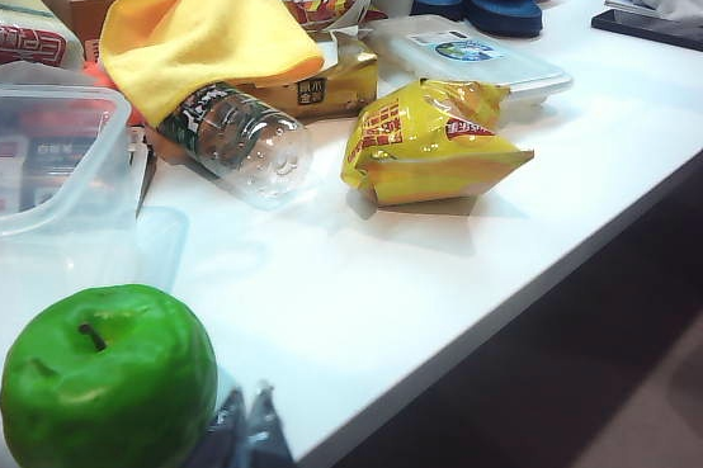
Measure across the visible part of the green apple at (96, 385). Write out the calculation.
True span ≈ 7.6 cm
Edges: (1, 385), (217, 385)
Apparent span = 217 − 1 = 216 px
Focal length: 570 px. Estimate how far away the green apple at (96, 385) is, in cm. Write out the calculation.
Depth = focal length × true span ÷ apparent span = 570 × 7.6 ÷ 216 = 20.1 cm
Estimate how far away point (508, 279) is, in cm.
35.2
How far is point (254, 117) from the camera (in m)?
0.407
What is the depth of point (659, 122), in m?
0.558
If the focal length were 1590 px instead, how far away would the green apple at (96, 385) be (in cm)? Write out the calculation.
Depth = focal length × true span ÷ apparent span = 1590 × 7.6 ÷ 216 = 55.9 cm
